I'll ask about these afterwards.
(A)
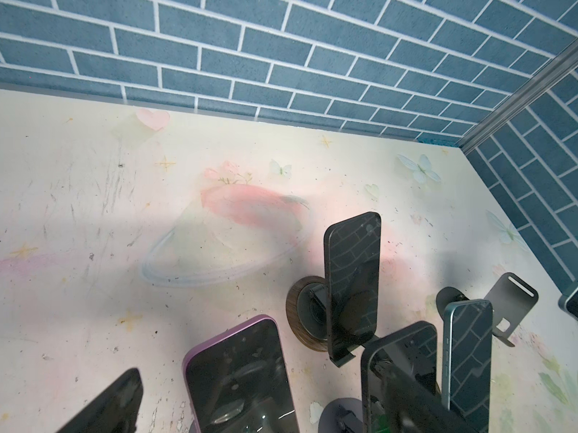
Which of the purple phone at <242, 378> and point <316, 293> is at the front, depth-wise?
purple phone at <242, 378>
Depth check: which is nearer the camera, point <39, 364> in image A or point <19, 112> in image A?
point <39, 364> in image A
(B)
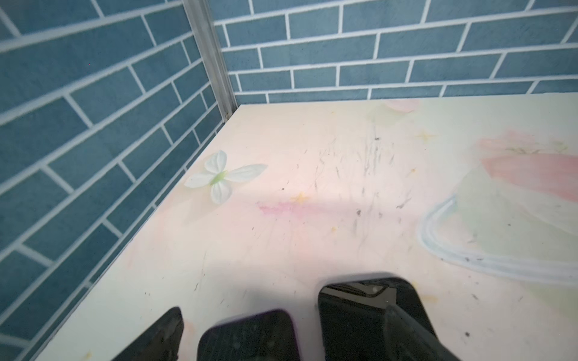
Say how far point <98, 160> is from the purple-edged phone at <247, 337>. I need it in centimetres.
26.8
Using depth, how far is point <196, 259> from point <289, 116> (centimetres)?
28.4
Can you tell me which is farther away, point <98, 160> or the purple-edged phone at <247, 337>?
point <98, 160>
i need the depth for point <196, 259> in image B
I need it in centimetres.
20.9
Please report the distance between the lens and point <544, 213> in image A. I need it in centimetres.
65.1
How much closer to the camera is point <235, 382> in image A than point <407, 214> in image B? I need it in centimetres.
5.0
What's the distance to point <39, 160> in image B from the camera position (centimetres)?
20.4
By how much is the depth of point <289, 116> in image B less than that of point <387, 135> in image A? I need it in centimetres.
31.9
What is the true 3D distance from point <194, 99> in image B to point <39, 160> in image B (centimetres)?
25.5
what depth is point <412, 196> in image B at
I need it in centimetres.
21.8
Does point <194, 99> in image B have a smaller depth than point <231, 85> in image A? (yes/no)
Yes
